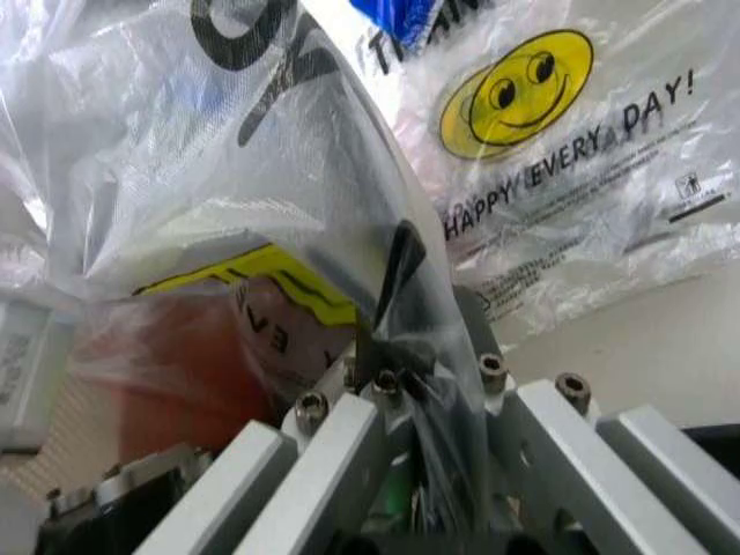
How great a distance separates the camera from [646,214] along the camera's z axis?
1.052 ft

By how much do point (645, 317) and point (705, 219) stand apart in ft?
0.286

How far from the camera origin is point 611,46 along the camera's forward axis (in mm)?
309

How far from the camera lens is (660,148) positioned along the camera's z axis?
1.028 feet

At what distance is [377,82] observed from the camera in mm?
358

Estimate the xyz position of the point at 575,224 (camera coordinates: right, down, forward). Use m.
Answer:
(0.188, -0.037, 0.336)

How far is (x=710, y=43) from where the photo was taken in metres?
0.284

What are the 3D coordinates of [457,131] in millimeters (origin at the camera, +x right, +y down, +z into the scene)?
(85, -104, 351)

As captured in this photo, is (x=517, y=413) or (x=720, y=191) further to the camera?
(x=720, y=191)

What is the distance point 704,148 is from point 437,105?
218 mm

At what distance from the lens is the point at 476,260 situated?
361 millimetres

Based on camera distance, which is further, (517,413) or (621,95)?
(621,95)

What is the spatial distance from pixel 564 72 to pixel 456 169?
4.32 inches

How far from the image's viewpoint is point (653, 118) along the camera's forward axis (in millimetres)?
311

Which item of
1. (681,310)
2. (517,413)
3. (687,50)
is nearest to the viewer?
(517,413)

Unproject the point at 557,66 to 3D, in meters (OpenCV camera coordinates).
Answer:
(0.168, -0.140, 0.327)

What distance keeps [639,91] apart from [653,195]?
6.7cm

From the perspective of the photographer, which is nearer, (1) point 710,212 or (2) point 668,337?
(1) point 710,212

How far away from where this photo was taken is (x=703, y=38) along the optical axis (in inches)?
11.20

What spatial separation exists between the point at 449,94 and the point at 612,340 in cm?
25.1

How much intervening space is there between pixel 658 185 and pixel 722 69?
0.072m

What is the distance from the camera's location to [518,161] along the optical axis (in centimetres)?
34.4

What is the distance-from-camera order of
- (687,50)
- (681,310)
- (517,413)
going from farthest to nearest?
(681,310), (687,50), (517,413)
